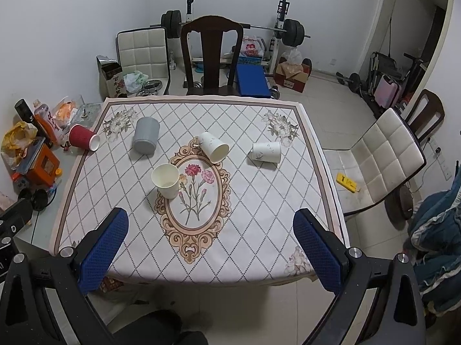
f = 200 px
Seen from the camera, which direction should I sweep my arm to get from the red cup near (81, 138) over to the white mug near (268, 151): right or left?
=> Right.
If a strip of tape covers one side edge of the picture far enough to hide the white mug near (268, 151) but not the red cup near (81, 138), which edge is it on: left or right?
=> Right.
